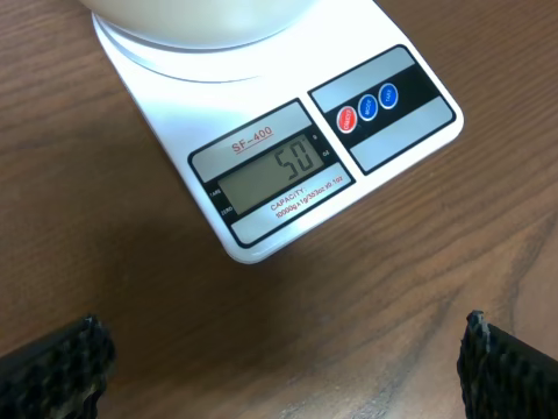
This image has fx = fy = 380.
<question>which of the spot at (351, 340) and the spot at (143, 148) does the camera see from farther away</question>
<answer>spot at (143, 148)</answer>
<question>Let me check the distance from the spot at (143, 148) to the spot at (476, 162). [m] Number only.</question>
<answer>0.189</answer>
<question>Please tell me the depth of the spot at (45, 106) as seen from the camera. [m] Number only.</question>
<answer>0.219</answer>
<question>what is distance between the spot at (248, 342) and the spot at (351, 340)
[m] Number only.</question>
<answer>0.049</answer>
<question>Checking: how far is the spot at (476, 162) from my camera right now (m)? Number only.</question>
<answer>0.214</answer>
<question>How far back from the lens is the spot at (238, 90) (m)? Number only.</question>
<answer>0.199</answer>
